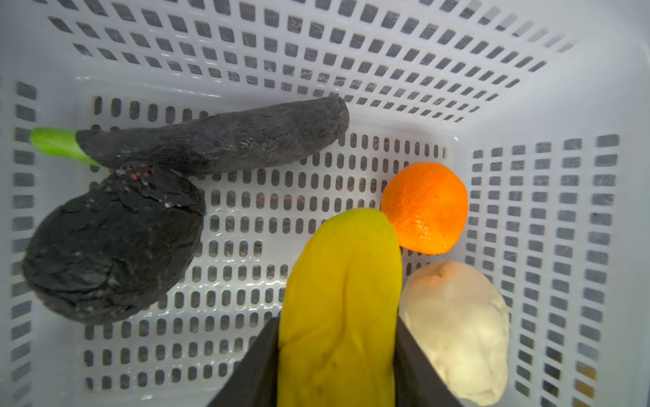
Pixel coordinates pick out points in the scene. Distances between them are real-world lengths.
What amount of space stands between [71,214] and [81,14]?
0.085 m

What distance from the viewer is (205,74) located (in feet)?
0.445

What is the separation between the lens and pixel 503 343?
0.453ft

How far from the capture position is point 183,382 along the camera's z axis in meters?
0.158

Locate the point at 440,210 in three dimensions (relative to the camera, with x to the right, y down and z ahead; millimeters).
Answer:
(72, 6, 147)

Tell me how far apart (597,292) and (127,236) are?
0.244 metres

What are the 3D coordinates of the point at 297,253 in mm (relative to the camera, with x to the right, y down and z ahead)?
(-24, 37, 170)

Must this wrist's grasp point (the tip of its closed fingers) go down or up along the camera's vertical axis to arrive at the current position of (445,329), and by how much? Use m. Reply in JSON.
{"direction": "down", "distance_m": 0.018}

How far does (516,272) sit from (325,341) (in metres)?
0.167

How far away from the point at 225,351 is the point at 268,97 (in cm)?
17.1

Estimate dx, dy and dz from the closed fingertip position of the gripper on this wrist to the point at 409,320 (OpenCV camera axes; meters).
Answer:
(0.054, 0.023, 0.057)

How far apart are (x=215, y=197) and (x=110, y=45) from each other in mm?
90

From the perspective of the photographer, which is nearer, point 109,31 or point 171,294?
point 109,31

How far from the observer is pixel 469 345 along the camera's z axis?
126 mm

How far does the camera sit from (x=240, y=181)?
0.158 m

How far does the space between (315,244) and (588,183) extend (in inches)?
6.64

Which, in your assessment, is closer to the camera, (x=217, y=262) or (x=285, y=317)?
(x=285, y=317)

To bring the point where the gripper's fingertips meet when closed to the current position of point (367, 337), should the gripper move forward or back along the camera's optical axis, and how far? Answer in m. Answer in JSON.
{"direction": "back", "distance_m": 0.028}

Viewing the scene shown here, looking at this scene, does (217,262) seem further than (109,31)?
Yes

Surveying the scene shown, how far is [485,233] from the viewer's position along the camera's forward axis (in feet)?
0.593

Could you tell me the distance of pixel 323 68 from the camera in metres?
0.131

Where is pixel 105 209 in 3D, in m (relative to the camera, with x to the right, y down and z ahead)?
(-0.093, 0.003, 0.094)

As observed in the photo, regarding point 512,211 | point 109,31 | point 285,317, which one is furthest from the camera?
point 512,211

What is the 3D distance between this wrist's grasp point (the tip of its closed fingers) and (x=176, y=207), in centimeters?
8.6

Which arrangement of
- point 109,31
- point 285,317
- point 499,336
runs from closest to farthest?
point 285,317 < point 109,31 < point 499,336

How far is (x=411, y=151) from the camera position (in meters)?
0.192

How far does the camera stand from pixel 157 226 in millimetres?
102
